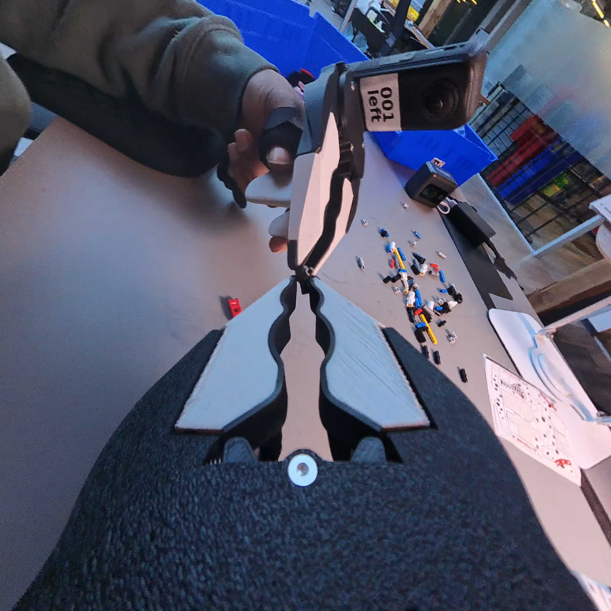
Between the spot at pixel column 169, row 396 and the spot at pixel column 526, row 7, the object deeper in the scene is the spot at pixel column 526, row 7.
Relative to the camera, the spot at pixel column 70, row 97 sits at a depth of 0.22 m.
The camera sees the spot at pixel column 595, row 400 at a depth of 2.01 m.
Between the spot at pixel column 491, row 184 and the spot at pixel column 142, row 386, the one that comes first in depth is the spot at pixel column 142, row 386.
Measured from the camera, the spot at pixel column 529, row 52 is 3.90 m away.
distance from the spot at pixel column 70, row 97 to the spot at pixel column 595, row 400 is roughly 3.20 m
